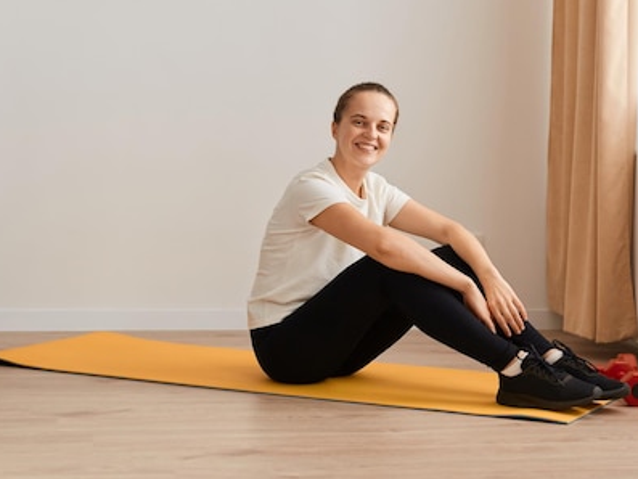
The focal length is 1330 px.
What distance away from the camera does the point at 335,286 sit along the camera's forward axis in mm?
3131

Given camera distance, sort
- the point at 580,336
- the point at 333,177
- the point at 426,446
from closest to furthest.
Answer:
the point at 426,446, the point at 333,177, the point at 580,336

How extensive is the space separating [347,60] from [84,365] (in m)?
1.52

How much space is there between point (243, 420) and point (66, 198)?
67.4 inches

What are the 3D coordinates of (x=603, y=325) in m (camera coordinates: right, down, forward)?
(0.83, 0.25, 3.86)

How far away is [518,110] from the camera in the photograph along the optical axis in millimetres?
4639

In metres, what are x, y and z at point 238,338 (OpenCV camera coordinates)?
(-0.26, 0.32, 4.29)

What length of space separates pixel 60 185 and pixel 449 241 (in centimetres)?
168

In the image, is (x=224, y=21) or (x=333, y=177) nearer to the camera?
(x=333, y=177)

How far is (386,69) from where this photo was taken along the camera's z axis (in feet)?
15.0

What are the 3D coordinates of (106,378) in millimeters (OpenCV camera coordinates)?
(-551, 362, 3469)

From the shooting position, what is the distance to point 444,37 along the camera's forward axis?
4.59 m

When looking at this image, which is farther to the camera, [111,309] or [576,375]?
[111,309]

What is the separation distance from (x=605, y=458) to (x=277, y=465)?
0.65 meters

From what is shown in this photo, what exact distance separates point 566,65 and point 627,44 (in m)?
0.39

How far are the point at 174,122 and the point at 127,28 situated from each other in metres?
0.35

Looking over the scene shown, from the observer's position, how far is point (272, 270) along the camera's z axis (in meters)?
3.30

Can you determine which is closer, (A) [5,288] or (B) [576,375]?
(B) [576,375]

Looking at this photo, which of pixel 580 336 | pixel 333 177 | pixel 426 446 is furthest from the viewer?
pixel 580 336

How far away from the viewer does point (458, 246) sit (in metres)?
3.19

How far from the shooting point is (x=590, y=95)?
402 cm

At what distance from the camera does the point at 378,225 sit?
3.02 meters

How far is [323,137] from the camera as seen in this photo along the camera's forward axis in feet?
14.9
